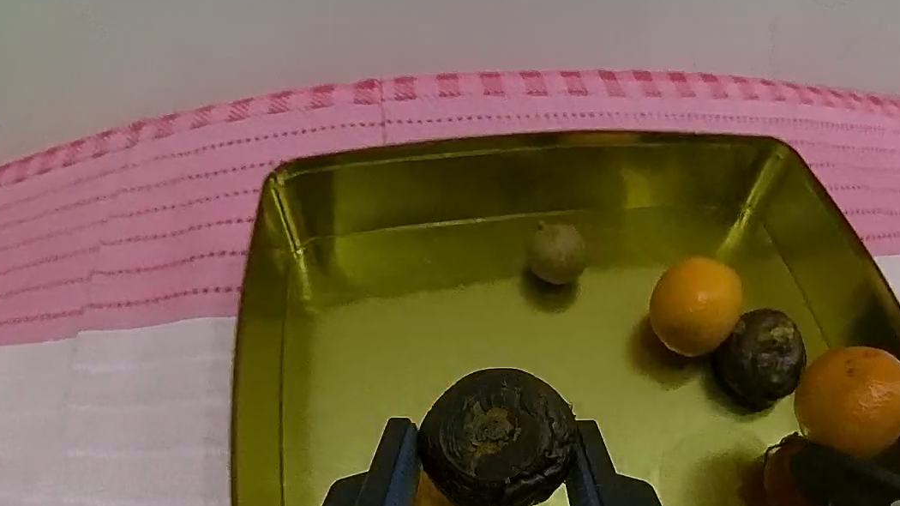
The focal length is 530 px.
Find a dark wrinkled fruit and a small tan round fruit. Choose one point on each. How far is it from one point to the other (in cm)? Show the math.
Dark wrinkled fruit: pixel (498, 455), depth ~ 10.5 cm
Small tan round fruit: pixel (556, 252), depth ~ 20.3 cm
Gap in the image plane ~ 5.5 cm
Depth gap = 20.3 - 10.5 = 9.8 cm
Distance = sqrt(gap in the image plane**2 + depth gap**2) = sqrt(5.5**2 + 9.8**2) = 11.2 cm
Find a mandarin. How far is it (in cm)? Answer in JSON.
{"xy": [854, 400], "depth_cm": 12.3}
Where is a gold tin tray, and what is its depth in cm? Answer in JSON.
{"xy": [333, 368], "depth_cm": 19.3}
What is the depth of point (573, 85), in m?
0.302
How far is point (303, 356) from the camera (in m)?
0.194
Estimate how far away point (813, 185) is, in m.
0.201
